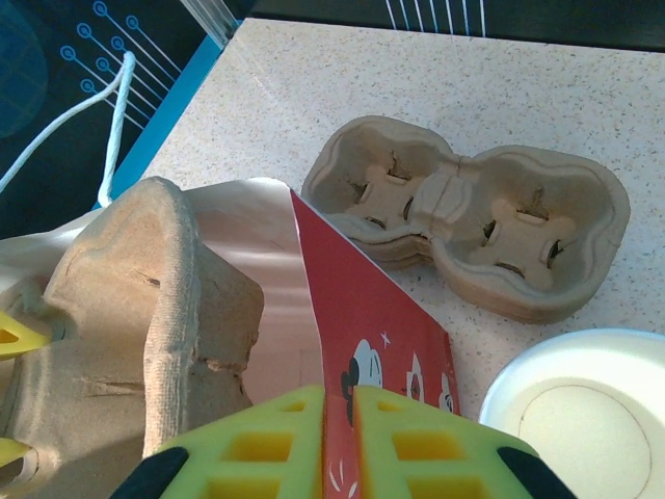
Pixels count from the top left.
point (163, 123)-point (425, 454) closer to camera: point (425, 454)
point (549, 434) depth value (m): 0.221
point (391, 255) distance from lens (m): 0.297
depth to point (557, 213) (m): 0.280
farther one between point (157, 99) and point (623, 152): point (157, 99)
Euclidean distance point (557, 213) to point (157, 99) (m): 0.597
